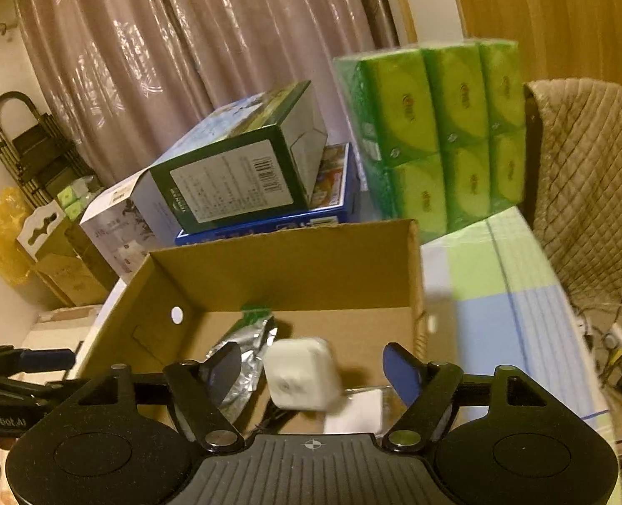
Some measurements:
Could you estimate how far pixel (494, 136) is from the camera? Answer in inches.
Depth: 13.6 inches.
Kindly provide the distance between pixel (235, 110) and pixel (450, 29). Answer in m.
About 0.399 metres, straight-line.
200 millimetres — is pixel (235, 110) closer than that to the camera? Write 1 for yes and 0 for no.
0
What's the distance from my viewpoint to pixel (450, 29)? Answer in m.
Approximately 0.400 metres.
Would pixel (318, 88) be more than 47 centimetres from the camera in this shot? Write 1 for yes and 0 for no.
1
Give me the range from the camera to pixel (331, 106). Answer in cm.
120.9 centimetres.
